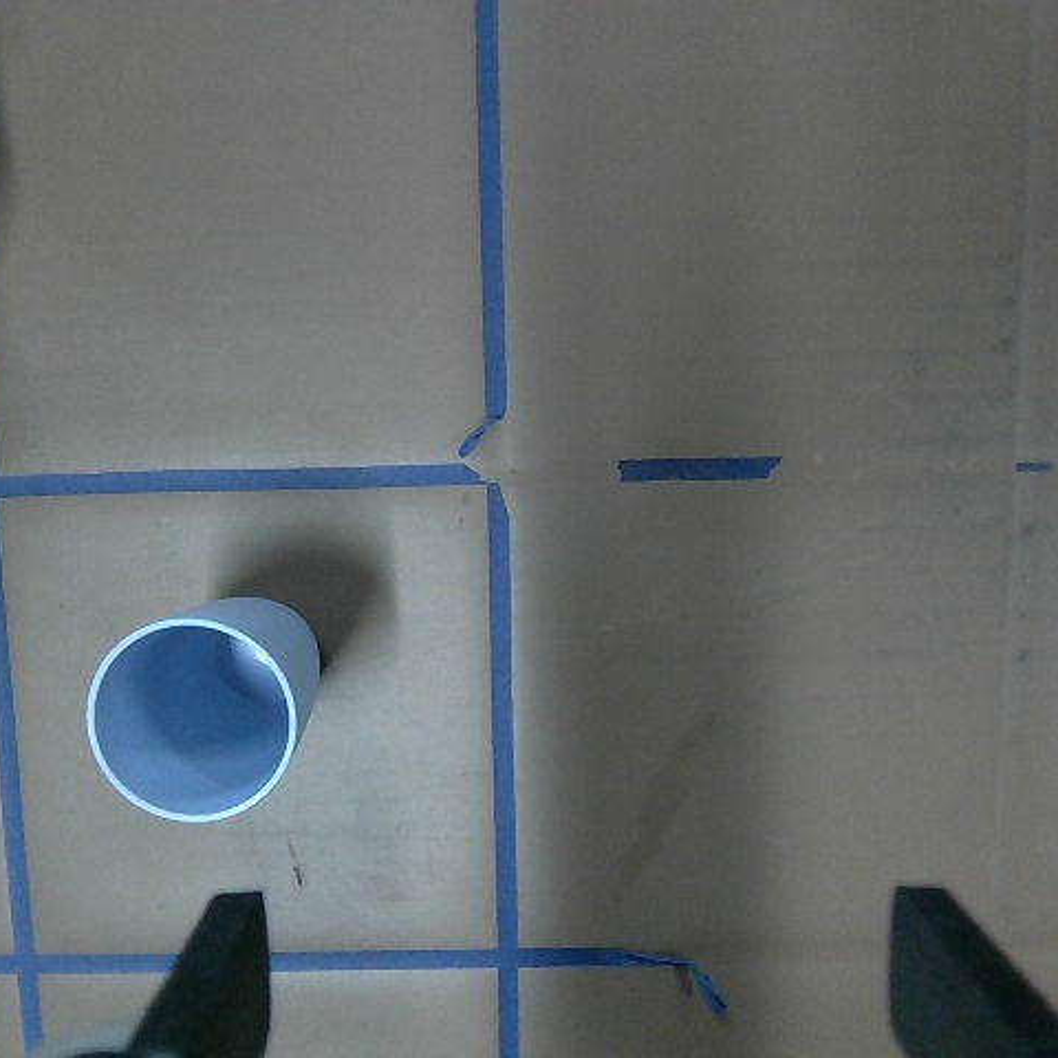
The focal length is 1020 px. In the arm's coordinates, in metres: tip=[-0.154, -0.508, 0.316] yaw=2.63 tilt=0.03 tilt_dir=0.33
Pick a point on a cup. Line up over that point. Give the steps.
Cup: pixel (203, 699)
Spot straight below the gripper: (546, 568)
Offset right in the image ≈ -0.158 m
Offset up in the image ≈ -0.058 m
Image right, in the arm's axes = (cos(yaw), sin(yaw)) = (cos(2.63), sin(2.63)) = (-0.872, 0.490)
Image up, in the arm's axes = (-sin(yaw), cos(yaw)) = (-0.490, -0.872)
Move = offset right * image right + offset up * image up = -0.158 * (-0.872, 0.490) + (-0.058) * (-0.490, -0.872) = (0.166, -0.027) m
Goal = tip + move = (-0.154, -0.508) + (0.166, -0.027) = (0.012, -0.535) m
Distance to move = sqrt(0.166^2 + (-0.027)^2) = 0.168 m
Lined up before moving (within 0.02 m)? 0.168 >= 0.02, so no
